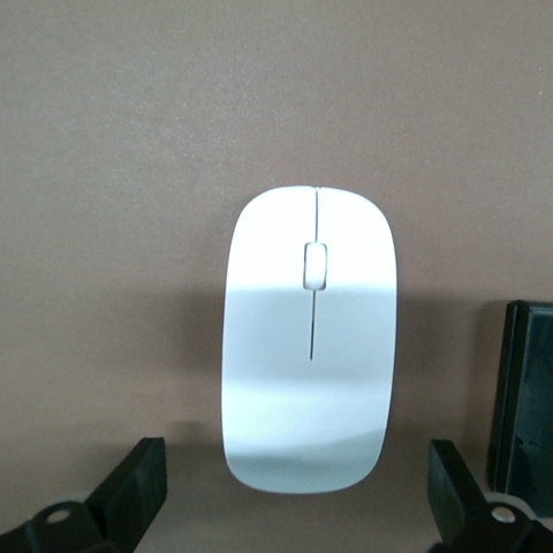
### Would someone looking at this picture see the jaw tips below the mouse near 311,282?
Yes

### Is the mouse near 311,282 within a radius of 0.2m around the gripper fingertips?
Yes

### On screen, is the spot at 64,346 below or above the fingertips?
Above

